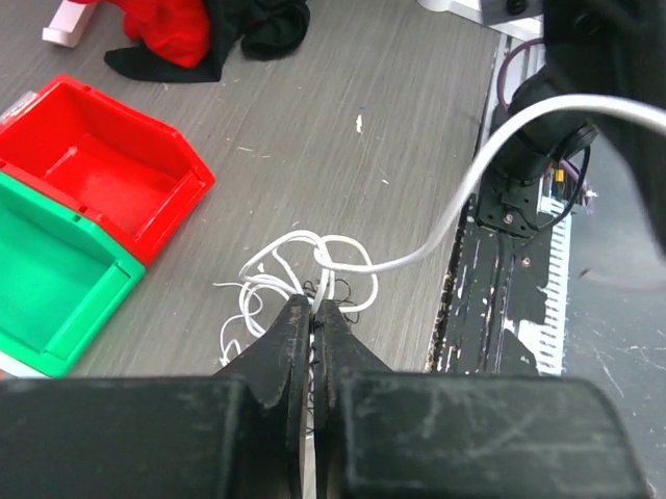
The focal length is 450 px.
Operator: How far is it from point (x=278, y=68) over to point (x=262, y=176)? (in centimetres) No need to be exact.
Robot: 17
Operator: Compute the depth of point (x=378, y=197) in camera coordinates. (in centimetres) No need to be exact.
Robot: 53
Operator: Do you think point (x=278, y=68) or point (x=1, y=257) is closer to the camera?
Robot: point (x=1, y=257)
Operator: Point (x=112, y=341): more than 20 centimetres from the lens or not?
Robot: yes
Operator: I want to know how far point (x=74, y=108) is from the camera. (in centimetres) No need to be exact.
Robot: 46
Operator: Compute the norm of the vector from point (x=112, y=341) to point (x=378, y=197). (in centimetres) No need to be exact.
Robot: 32
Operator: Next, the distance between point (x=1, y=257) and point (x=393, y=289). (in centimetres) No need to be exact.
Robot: 40
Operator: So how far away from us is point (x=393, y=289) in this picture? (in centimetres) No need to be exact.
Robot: 48
